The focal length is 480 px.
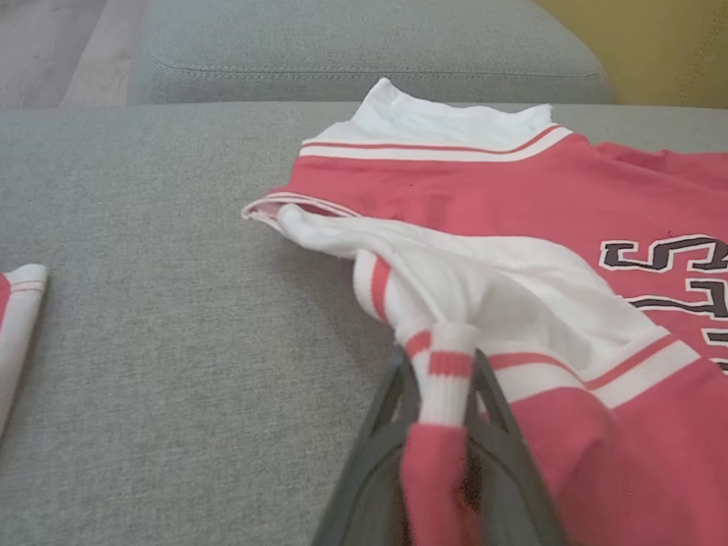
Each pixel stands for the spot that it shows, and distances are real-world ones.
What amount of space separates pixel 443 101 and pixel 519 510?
1.706 feet

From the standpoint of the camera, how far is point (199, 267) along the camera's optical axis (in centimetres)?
21.2

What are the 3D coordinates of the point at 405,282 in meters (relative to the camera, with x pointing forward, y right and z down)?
(0.105, 0.009, 0.002)

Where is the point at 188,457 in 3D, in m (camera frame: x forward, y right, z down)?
(0.150, -0.053, 0.057)

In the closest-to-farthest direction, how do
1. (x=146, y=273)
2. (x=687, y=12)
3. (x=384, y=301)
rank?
1. (x=384, y=301)
2. (x=146, y=273)
3. (x=687, y=12)

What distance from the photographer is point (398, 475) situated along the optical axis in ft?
0.226

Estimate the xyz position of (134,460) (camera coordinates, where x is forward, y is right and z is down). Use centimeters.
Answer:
(15.0, -6.9, 5.7)

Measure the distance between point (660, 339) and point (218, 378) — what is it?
15.6 cm

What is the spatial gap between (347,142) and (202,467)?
0.187 metres

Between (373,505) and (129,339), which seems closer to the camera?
(373,505)

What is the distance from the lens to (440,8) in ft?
1.916

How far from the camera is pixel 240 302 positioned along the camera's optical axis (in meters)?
0.196

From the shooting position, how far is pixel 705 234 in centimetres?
22.2

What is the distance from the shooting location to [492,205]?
239 millimetres

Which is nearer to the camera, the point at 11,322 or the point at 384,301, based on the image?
the point at 384,301

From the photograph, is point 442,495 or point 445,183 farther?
point 445,183

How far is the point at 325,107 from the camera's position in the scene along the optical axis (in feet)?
1.180

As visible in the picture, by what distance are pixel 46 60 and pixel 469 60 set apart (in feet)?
3.953

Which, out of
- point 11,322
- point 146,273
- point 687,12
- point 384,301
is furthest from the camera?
point 687,12

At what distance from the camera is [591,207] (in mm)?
239

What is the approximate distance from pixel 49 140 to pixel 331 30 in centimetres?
32.0

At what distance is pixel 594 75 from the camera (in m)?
0.581

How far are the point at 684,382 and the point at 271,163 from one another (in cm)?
22.5
